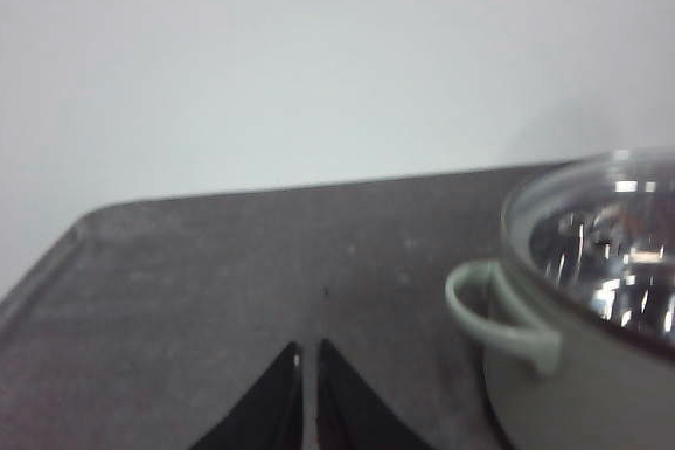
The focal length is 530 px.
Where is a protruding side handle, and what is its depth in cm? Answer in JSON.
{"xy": [533, 343], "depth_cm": 24.9}
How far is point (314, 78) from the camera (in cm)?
72.6
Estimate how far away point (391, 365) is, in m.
0.424
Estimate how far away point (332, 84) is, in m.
0.730
